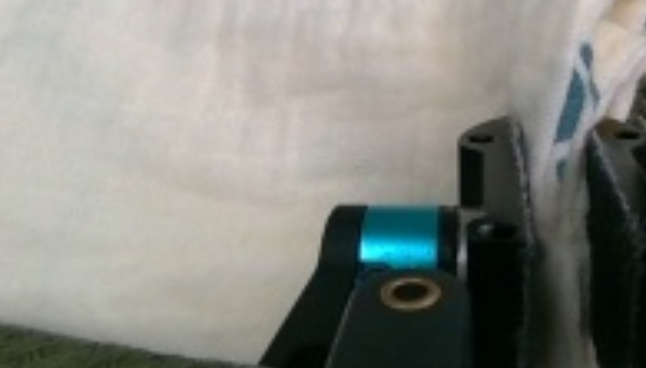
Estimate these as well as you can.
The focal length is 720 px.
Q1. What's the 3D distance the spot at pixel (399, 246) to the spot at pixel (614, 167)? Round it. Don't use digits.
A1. three centimetres

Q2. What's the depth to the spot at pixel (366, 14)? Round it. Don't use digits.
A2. twelve centimetres

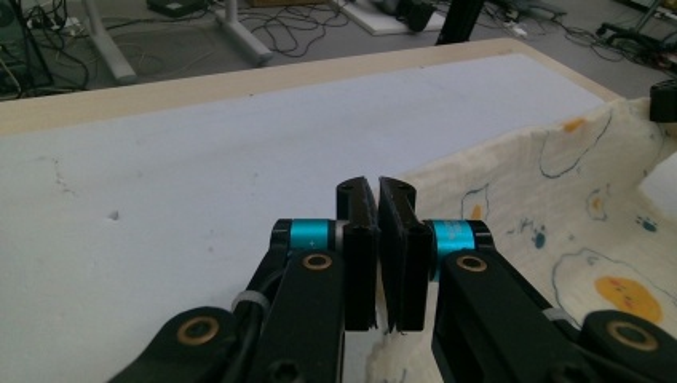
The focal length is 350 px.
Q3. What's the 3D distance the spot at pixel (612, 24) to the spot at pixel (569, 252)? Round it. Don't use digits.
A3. three hundred sixty-nine centimetres

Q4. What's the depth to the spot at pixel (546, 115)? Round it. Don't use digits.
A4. thirty-seven centimetres

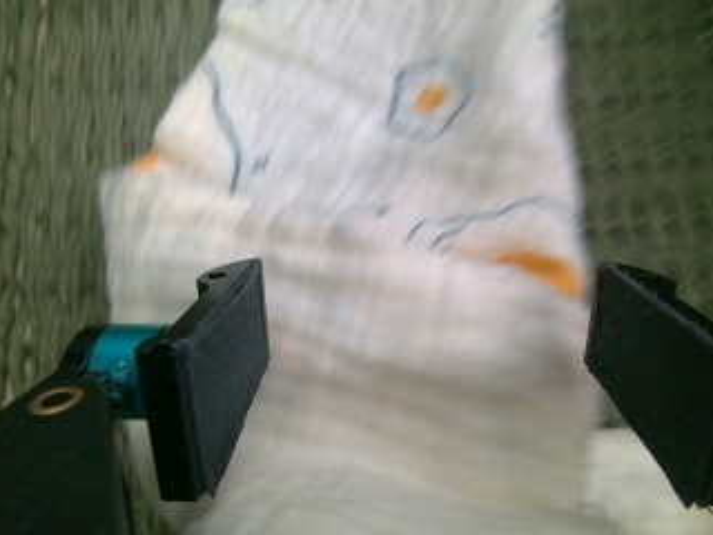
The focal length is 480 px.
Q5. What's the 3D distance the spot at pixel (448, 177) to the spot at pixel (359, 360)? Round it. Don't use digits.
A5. seven centimetres

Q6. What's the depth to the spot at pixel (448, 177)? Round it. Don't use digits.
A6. sixteen centimetres

